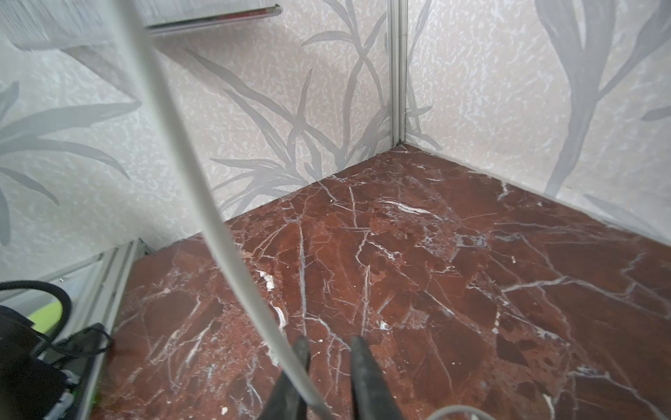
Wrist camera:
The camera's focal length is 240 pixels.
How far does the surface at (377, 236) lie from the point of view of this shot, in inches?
16.1 inches
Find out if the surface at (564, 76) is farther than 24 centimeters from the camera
yep
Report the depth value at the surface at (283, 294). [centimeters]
35.4 centimeters
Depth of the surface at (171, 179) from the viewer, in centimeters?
52.6 centimeters
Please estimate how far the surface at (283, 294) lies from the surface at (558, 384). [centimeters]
31.3 centimeters
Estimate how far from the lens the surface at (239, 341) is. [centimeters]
31.0 centimeters
